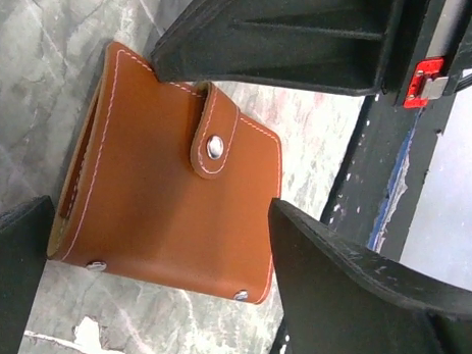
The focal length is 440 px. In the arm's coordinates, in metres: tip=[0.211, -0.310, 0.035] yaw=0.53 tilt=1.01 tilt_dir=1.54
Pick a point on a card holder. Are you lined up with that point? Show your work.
Card holder: at (175, 173)
Going straight down, the gripper lands at: (134, 201)
Error right in the image ≈ 0.020 m
Error up in the image ≈ 0.008 m
Image right, in the arm's axes = (cos(yaw), sin(yaw)) = (cos(0.53), sin(0.53)) = (0.863, 0.506)
Image up, in the arm's axes = (-sin(yaw), cos(yaw)) = (-0.506, 0.863)
Move = error right · image right + error up · image up = 0.020 · (0.863, 0.506) + 0.008 · (-0.506, 0.863) = (0.013, 0.017) m
Goal = tip + move = (0.211, -0.310) + (0.013, 0.017) = (0.224, -0.293) m
Length of the move = √(0.013² + 0.017²) = 0.021 m
Lined up (within 0.02 m)? 0.021 ≥ 0.02, so no
